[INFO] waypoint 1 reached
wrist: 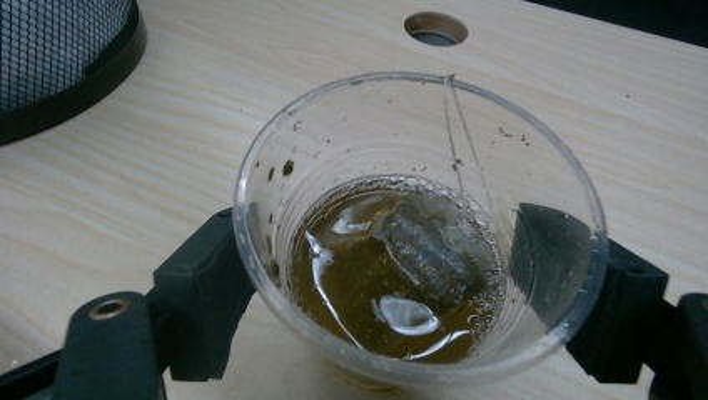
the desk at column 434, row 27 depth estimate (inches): 11.4
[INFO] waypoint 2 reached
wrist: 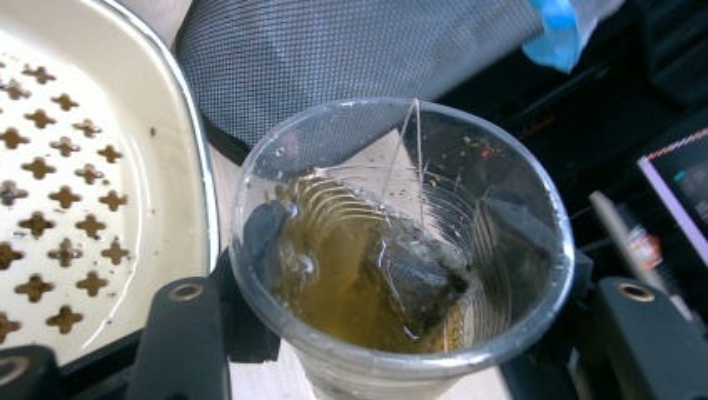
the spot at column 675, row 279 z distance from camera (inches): 54.0
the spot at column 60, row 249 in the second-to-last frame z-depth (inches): 6.3
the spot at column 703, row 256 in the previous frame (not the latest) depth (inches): 7.0
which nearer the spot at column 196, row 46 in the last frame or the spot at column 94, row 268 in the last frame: spot at column 94, row 268 in the last frame
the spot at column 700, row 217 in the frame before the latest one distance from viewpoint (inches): 7.5
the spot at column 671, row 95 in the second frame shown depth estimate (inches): 58.1
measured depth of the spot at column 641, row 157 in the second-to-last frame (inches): 8.4
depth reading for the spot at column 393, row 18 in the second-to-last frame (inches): 11.3
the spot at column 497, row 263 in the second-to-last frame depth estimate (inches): 4.0
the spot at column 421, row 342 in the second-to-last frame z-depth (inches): 3.7
